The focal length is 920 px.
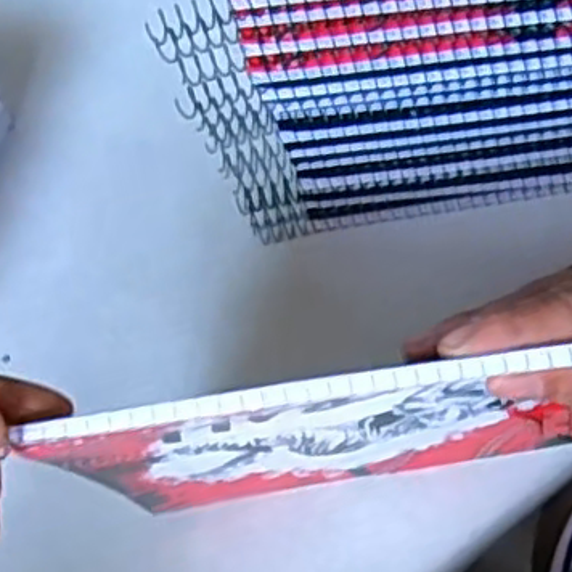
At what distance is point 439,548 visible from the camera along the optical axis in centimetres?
38.4

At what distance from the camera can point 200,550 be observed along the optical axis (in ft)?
1.315

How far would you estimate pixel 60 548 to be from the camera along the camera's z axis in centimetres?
40.8

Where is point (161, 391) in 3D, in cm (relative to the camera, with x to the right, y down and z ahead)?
(-5.4, 4.5, 42.7)

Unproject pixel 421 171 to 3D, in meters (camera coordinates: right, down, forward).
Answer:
(0.061, -0.052, 0.408)

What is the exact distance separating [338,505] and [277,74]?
178 millimetres

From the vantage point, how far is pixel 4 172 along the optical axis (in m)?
0.481

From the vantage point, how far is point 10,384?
0.924 feet

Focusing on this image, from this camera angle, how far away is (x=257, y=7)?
0.315 meters

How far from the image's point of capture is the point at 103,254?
0.456m

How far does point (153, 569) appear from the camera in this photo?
15.80 inches

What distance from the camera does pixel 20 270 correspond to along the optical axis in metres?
0.460

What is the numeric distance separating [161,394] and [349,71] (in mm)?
172

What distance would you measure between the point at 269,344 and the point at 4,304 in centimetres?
12.9

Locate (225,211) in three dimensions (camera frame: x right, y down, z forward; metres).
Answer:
(-0.028, -0.037, 0.449)

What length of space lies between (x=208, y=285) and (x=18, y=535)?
0.128m

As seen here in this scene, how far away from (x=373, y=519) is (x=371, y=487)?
12mm
